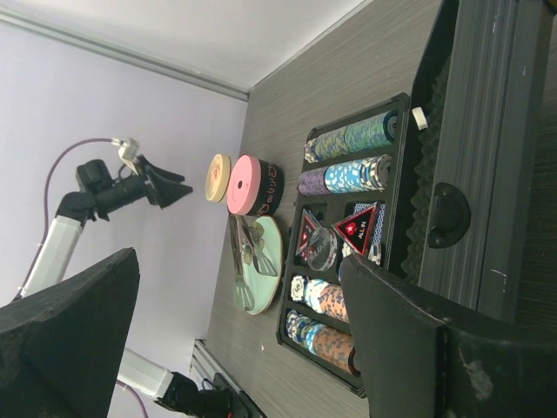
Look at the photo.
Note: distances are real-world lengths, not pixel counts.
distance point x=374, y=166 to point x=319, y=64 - 14.9 in
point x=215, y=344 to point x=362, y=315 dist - 34.6 in
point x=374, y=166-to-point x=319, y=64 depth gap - 11.8 in
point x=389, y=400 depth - 4.0 in
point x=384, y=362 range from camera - 4.1 in
